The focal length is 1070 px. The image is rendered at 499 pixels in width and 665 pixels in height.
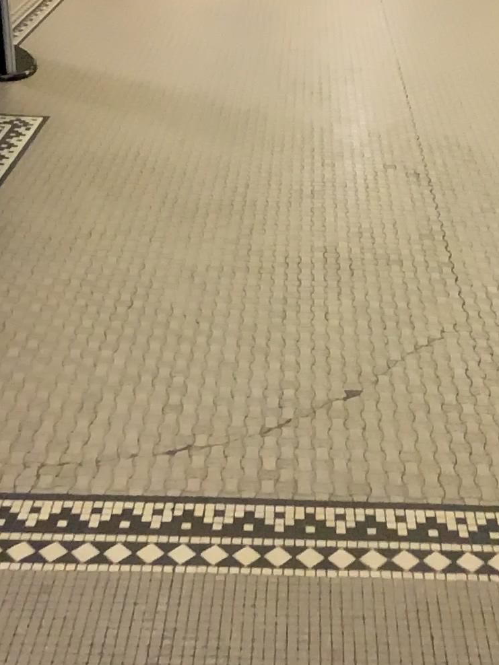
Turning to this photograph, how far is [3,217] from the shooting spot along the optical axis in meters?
3.54

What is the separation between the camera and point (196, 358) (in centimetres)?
278

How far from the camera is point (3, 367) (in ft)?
8.95

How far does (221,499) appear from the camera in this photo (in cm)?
229

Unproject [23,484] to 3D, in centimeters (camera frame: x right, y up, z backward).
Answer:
(-47, -32, -233)

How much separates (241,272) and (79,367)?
0.67 m

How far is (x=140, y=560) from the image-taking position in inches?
84.2

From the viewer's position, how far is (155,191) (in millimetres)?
3733

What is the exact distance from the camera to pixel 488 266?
10.7 feet

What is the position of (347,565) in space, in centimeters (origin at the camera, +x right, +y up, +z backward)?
(19, -45, -213)

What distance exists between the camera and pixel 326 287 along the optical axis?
3125 mm

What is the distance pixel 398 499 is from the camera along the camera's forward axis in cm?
230

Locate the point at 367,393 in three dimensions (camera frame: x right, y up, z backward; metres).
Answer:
(0.29, -0.15, -2.64)

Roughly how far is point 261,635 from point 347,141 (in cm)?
259
